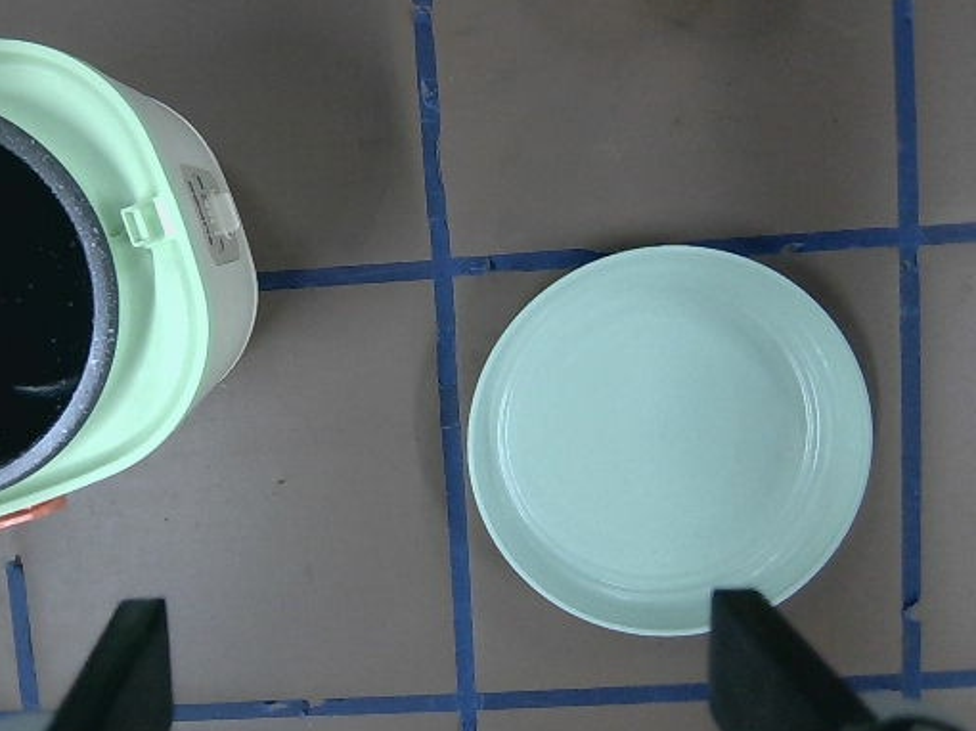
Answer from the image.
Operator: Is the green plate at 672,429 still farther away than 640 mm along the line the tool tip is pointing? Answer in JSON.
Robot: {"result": false}
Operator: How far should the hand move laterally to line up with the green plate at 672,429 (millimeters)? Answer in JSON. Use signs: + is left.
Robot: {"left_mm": -146}
